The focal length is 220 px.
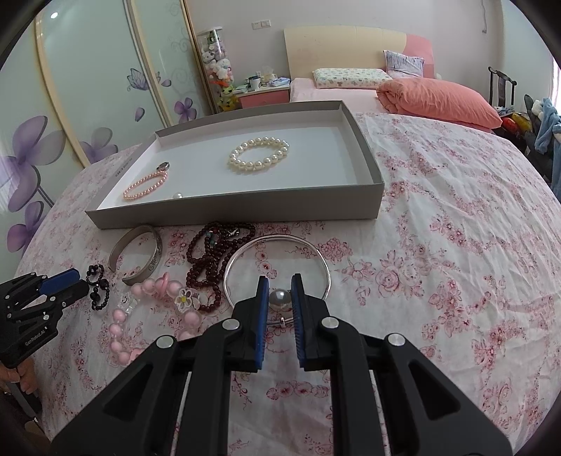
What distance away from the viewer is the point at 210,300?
5.32 inches

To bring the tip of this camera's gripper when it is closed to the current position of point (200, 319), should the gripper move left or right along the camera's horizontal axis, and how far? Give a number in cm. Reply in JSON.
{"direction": "left", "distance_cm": 5.1}

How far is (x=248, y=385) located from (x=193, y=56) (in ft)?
7.835

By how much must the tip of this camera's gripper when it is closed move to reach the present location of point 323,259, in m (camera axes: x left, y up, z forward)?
(-0.028, 0.016, 0.012)

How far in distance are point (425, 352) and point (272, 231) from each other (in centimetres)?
13.8

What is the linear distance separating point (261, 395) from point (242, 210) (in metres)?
0.127

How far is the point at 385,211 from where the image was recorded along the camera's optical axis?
6.38 inches

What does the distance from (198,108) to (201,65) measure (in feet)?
1.651

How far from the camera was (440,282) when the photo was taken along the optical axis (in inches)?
4.48

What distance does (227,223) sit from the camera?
17.4cm

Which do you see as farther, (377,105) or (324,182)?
(377,105)

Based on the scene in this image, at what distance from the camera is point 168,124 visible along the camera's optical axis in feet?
4.390

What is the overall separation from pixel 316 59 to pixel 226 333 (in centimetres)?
216.4

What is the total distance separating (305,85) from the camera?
1489mm

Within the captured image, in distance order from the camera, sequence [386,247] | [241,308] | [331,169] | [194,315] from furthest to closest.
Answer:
[331,169] > [386,247] > [194,315] > [241,308]

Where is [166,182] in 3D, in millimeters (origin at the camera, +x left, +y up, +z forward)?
(144, 57, 243)

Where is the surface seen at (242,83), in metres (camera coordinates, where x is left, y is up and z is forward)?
(0.376, 1.454, 1.805)

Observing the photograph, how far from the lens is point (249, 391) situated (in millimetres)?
93

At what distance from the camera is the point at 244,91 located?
5.351ft

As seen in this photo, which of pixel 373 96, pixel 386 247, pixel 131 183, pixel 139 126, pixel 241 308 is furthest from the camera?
pixel 373 96

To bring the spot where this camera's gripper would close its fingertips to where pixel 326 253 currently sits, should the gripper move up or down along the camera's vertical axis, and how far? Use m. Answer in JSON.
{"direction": "up", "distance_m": 0.019}

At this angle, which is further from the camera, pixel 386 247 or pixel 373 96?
pixel 373 96

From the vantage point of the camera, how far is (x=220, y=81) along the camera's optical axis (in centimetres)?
163.6

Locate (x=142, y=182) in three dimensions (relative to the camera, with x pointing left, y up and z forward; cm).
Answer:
(19.4, 6.4, 25.8)

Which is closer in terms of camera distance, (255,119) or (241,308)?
(241,308)

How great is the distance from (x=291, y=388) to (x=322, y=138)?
25.9 cm

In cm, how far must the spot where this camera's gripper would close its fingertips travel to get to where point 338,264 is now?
4.0
